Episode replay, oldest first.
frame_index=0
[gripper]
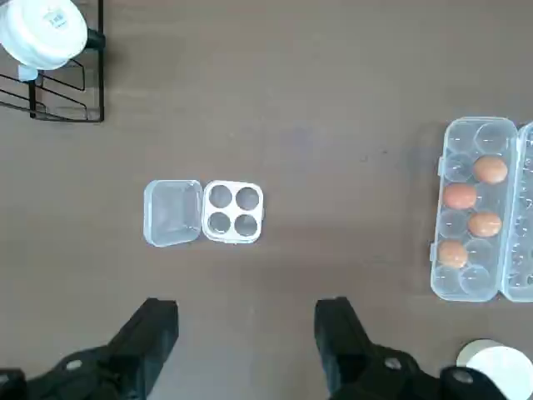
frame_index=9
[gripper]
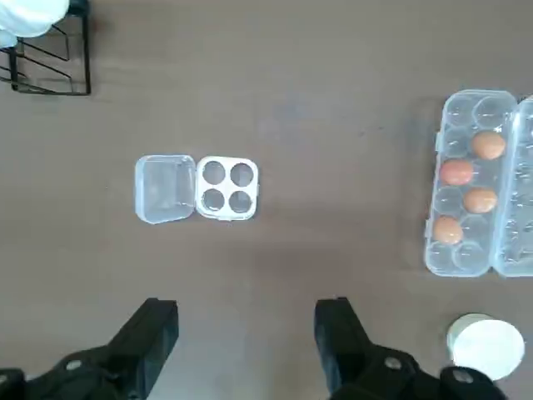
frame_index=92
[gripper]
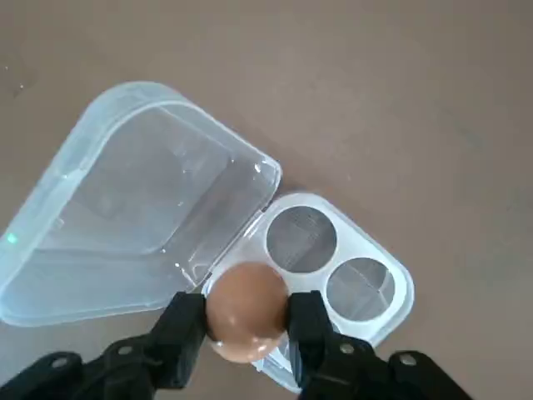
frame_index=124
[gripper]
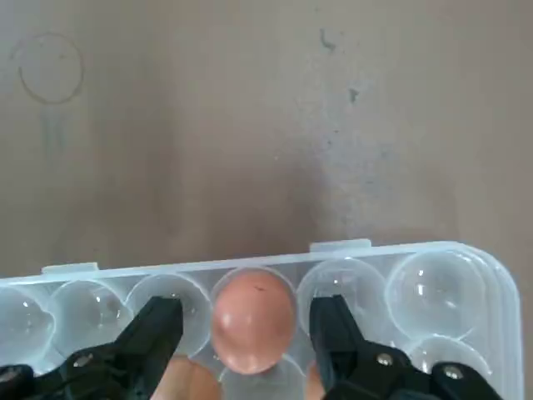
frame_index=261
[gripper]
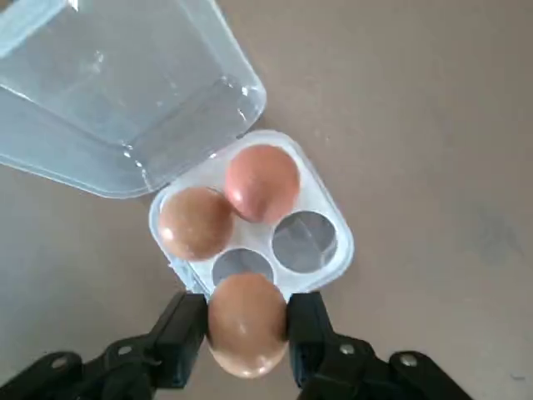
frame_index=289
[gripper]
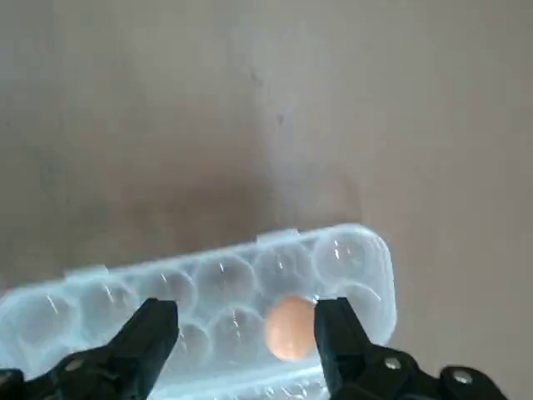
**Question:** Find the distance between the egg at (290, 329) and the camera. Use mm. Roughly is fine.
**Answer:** 242mm

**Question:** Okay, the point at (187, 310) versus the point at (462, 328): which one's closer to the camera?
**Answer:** the point at (187, 310)

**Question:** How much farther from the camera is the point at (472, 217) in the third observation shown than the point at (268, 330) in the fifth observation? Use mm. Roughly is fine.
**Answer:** 85mm

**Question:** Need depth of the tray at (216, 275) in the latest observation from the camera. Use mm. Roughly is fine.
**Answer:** 261mm

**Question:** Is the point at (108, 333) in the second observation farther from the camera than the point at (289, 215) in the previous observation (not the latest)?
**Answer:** yes

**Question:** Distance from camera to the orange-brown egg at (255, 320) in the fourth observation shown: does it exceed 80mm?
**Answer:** yes

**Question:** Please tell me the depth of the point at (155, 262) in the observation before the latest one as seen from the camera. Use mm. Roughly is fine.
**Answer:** 235mm

